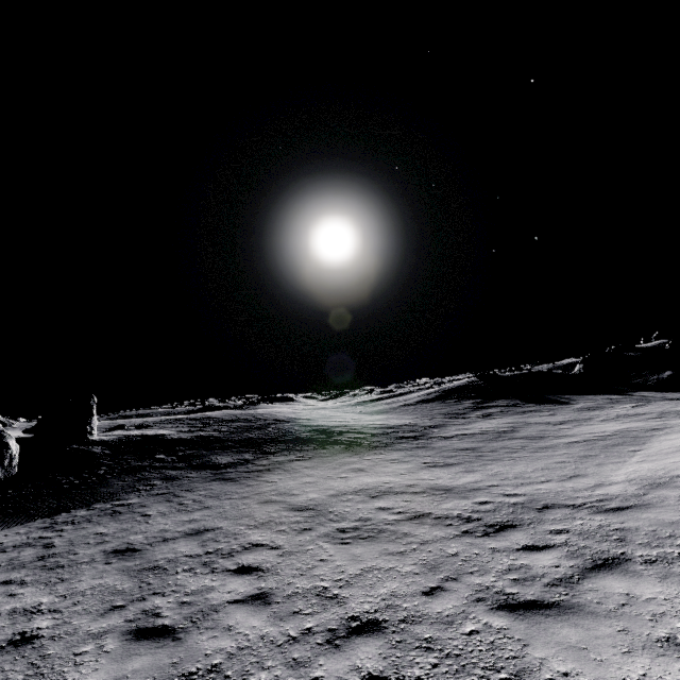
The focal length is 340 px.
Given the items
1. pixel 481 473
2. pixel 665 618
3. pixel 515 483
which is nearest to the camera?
pixel 665 618

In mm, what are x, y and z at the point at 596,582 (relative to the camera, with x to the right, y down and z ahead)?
(3832, 3626, 5078)

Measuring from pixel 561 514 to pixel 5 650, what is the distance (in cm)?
1069

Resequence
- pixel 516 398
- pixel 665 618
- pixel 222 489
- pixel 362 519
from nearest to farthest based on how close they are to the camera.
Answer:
pixel 665 618
pixel 362 519
pixel 222 489
pixel 516 398

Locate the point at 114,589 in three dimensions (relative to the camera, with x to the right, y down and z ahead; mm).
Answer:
(-4661, 5144, 7020)

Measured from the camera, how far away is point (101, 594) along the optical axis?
6875mm

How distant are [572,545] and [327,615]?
4.62 metres

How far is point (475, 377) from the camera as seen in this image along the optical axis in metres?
40.8

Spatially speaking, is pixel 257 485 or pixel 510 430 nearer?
pixel 257 485

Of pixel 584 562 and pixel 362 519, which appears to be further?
pixel 362 519

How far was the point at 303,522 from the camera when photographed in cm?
933

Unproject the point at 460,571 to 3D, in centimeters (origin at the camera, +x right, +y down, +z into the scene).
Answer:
(214, 411, 605)

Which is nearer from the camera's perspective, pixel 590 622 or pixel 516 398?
pixel 590 622

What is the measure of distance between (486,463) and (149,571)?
1106 centimetres

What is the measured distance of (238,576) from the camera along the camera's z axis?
693 centimetres

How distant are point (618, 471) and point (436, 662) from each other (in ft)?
29.1

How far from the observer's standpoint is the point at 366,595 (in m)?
5.71

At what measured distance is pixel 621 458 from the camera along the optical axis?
10883 mm

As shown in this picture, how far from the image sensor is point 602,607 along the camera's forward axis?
4.54 meters

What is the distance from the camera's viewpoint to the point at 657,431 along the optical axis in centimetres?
1335

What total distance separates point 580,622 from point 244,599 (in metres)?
5.18

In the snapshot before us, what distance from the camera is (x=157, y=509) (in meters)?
11.8

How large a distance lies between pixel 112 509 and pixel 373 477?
9.60 m
